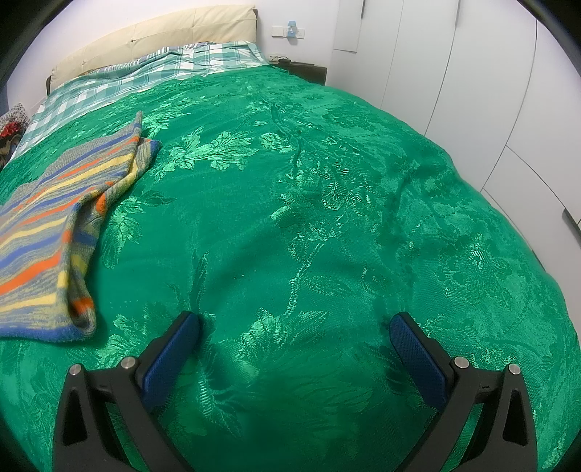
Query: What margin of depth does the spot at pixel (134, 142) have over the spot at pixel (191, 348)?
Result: 8.1cm.
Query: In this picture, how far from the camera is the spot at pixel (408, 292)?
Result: 9.9cm.
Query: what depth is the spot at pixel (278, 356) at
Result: 7.8cm.
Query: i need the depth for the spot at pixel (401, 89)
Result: 79.9cm.
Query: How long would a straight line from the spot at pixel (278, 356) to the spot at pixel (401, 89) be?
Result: 123.5cm.
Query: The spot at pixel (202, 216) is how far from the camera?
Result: 11.8cm.
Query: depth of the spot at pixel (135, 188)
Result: 13.6cm.
